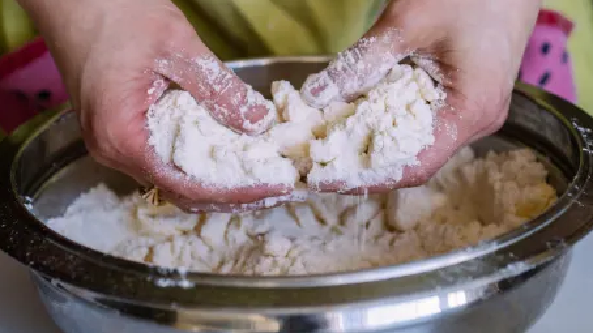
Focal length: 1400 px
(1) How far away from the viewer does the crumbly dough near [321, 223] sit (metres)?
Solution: 0.674 m
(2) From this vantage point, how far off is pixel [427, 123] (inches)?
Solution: 23.0 in
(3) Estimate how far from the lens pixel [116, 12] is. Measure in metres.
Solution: 0.601 m
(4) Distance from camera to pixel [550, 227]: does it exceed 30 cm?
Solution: yes
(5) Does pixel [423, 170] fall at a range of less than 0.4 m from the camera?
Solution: no
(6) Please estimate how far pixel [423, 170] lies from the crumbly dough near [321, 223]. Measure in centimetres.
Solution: 10.3 cm
